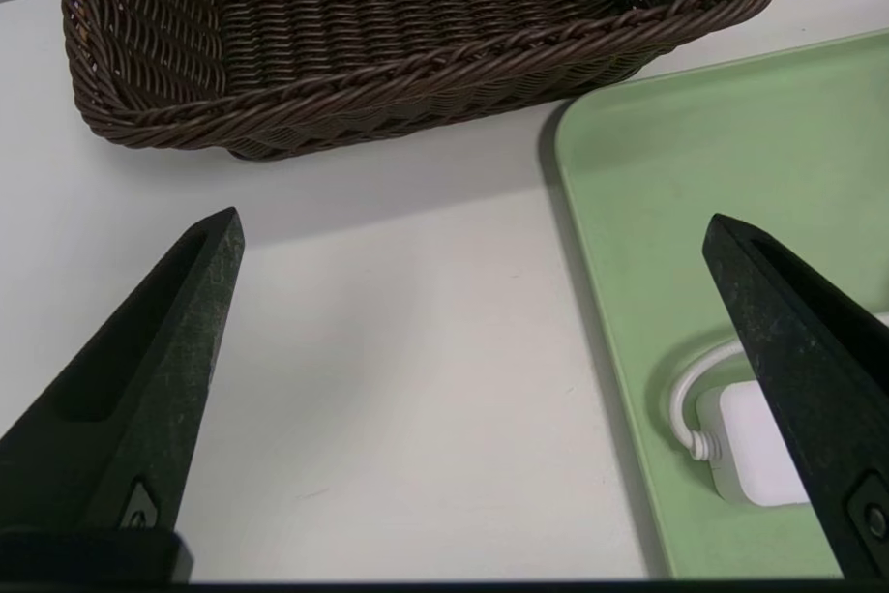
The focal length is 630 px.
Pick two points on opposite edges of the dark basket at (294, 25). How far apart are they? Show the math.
Actual size ≈ 27.1 cm
Opposite edges: (65, 28), (720, 28)
Size in the image = 720 - 65 = 655 px
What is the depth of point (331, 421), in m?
0.30
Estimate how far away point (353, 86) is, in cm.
24.6
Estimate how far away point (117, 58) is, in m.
0.28
